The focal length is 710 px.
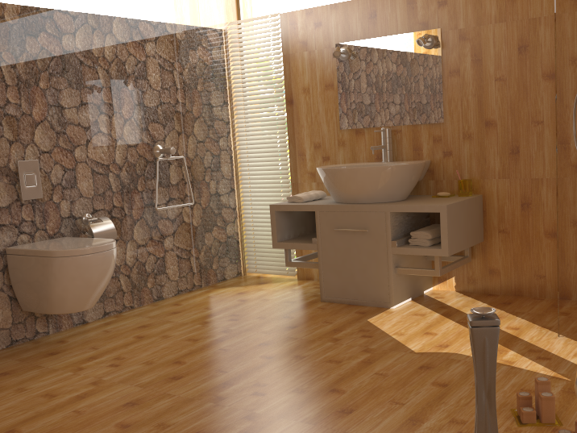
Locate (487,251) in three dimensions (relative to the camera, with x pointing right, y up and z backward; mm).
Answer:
(1130, -197, -4043)

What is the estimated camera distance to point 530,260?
390cm

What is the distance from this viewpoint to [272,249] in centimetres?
498

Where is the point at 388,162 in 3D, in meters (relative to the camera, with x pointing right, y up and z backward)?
(0.59, 0.32, -4.22)

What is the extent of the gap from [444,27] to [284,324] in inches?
73.9

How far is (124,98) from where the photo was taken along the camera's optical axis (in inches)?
166

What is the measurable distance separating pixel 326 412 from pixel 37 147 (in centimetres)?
217

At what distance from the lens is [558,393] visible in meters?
2.52

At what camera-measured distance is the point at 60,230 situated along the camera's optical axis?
3.86 m

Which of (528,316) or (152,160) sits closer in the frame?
(528,316)

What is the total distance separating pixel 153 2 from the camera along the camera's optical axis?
439cm

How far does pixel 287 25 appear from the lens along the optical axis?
15.2ft

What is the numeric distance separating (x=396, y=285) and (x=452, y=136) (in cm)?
92

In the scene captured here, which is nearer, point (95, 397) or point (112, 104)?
point (95, 397)

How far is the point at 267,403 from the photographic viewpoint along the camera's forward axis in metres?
2.62

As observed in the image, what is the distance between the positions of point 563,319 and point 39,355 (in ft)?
8.02

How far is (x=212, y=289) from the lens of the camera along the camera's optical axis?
4707 millimetres

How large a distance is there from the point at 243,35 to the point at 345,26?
2.61 ft

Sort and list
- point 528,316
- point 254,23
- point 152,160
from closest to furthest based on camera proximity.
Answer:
point 528,316 → point 152,160 → point 254,23

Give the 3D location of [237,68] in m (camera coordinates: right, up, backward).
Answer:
(-0.35, 1.01, -4.94)

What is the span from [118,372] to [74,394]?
0.91 feet

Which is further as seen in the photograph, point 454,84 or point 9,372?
point 454,84

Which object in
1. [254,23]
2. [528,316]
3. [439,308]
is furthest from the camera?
[254,23]
